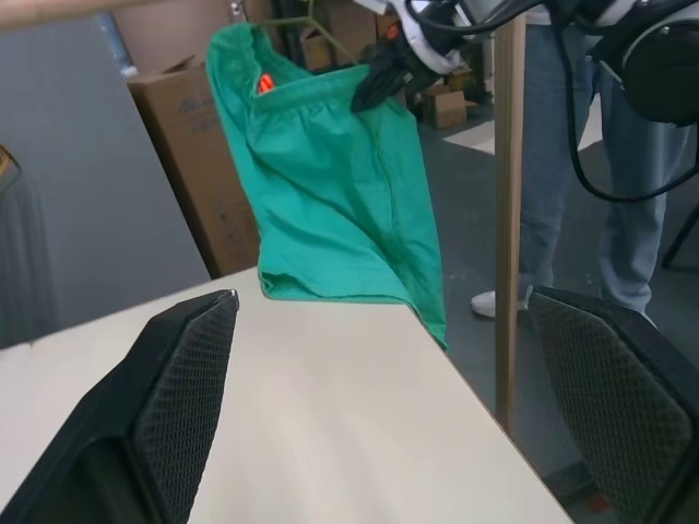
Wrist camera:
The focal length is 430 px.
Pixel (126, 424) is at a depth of 6 centimetres.
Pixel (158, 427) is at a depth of 6 centimetres.
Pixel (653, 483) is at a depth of 6 centimetres.
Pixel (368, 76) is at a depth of 40 centimetres.
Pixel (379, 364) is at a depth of 35 centimetres.
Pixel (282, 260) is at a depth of 47 centimetres.
